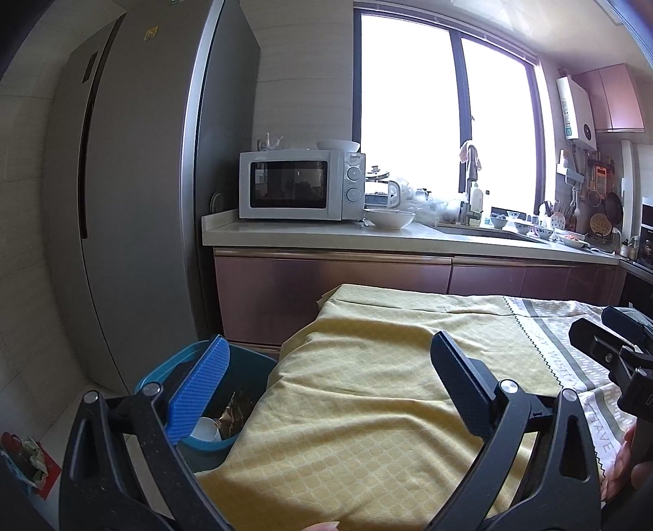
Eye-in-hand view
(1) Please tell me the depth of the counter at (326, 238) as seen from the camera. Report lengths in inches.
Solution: Estimated at 26.7in.
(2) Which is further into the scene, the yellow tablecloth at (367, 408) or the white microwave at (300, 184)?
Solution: It's the white microwave.
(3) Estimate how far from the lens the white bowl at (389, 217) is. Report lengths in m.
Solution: About 0.813m.
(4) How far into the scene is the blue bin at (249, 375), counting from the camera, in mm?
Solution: Around 379mm.
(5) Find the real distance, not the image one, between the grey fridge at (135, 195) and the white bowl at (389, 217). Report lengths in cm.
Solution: It's about 80.6cm.
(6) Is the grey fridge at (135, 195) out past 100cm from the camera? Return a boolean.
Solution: False
